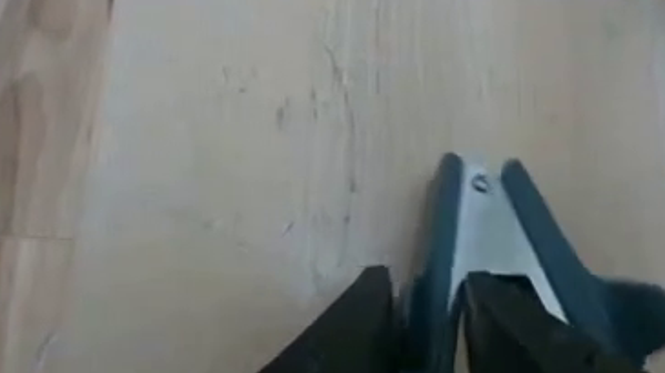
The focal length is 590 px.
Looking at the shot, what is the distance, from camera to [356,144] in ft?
0.43

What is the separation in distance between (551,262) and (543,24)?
0.07 meters

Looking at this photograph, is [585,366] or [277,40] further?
[277,40]

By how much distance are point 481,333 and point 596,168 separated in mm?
70

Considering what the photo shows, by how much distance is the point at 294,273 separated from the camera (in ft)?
0.40

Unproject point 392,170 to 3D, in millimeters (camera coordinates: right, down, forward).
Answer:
(13, -4, 131)

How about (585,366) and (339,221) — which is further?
(339,221)

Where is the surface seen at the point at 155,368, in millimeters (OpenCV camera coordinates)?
(-33, 34, 113)

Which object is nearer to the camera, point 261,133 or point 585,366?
point 585,366

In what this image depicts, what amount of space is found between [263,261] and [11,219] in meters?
0.05

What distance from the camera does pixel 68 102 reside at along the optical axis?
12.4 cm

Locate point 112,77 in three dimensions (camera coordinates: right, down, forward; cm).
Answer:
(-4.6, -2.3, 12.7)

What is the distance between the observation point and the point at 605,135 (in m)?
0.14

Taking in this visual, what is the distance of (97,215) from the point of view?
119 millimetres

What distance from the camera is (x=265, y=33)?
13.5 centimetres

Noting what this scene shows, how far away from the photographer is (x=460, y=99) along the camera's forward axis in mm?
138

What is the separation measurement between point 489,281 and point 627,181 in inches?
2.48

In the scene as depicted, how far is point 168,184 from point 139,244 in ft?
0.04

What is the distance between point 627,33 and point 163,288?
13.1 centimetres

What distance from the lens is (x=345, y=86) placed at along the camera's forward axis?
0.13 metres

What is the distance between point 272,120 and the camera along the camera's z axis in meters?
0.13
